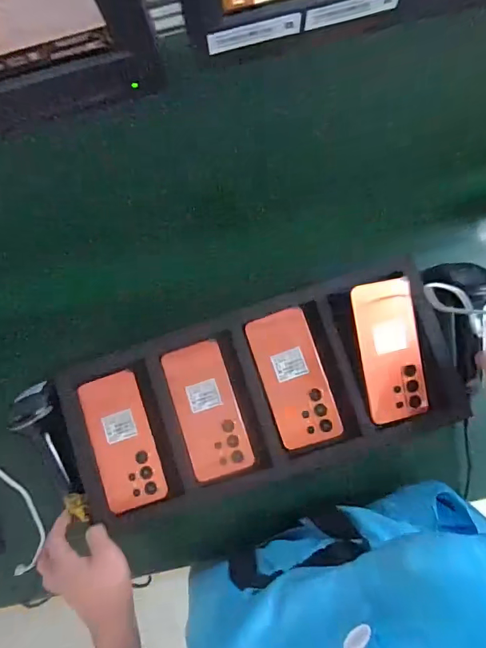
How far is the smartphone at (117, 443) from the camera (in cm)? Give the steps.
Edge pixels: (101, 377), (140, 508)
Actual span across the line of sight ≈ 17.5 cm
Apparent span = √((140 - 101)² + (508 - 377)²) = 137 px
Focal length ≈ 430 px
Distance from the camera = focal length · actual span / apparent span = 430 · 17.5 / 137 = 54.9 cm
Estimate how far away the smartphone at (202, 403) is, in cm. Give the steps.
Edge pixels: (188, 346), (228, 476)
Actual span across the line of sight ≈ 17.5 cm
Apparent span = √((228 - 188)² + (476 - 346)²) = 136 px
Distance from the camera = focal length · actual span / apparent span = 430 · 17.5 / 136 = 55.3 cm
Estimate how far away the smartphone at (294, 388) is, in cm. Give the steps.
Edge pixels: (273, 313), (316, 444)
Actual span across the line of sight ≈ 17.6 cm
Apparent span = √((316 - 273)² + (444 - 313)²) = 138 px
Distance from the camera = focal length · actual span / apparent span = 430 · 17.6 / 138 = 54.8 cm
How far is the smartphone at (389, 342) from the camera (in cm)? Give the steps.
Edge pixels: (378, 281), (402, 420)
Actual span across the line of sight ≈ 17.3 cm
Apparent span = √((402 - 378)² + (420 - 281)²) = 141 px
Distance from the camera = focal length · actual span / apparent span = 430 · 17.3 / 141 = 52.8 cm
